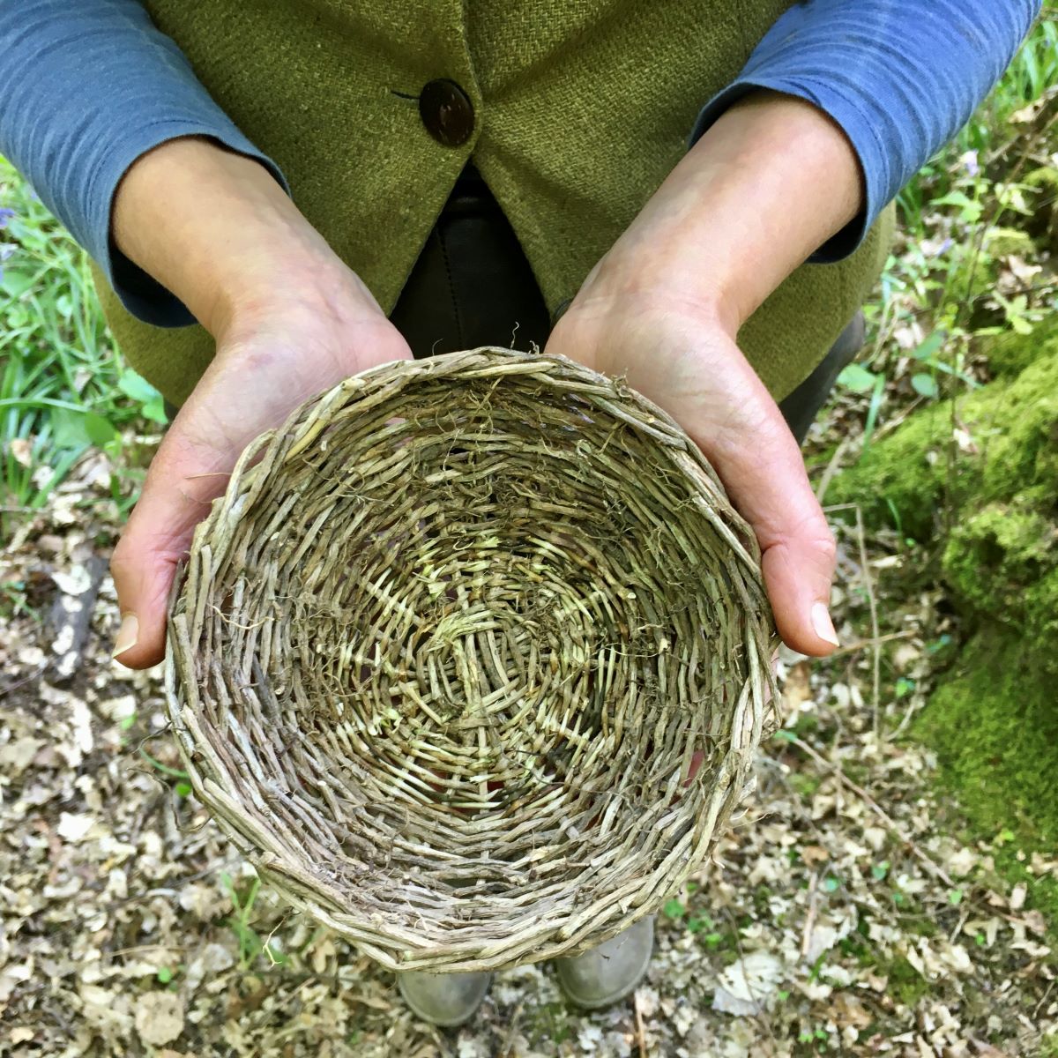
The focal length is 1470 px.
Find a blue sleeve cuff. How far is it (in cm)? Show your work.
Position in the image: (100, 233)
Edge pixels: (122, 305), (184, 121)
Apparent span = √((184 - 122)² + (305 - 121)²) = 194 px
Real span ≈ 7.2 cm
Depth = focal length × real span / apparent span = 1470 × 7.2 / 194 = 54.6 cm
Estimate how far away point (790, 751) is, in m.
0.741
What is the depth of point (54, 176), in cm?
54.4
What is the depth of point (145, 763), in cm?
73.6
